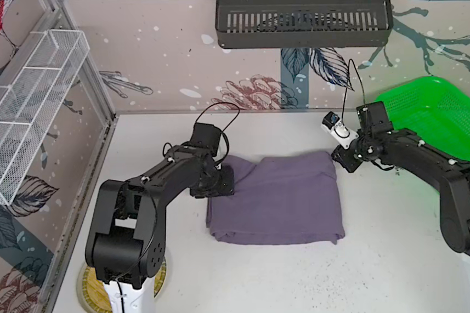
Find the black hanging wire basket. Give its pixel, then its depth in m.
(245, 18), 0.974 m
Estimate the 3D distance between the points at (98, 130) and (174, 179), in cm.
74.4
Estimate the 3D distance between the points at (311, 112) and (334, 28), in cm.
29.5
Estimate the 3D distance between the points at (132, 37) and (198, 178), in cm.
56.3
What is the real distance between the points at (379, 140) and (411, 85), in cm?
44.5
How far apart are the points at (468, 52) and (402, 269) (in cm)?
64.1
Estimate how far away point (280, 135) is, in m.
1.270
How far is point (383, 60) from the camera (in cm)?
116.8
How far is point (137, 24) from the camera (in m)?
1.078
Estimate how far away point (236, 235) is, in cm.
94.7
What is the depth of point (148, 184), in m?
0.591
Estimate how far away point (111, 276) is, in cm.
57.1
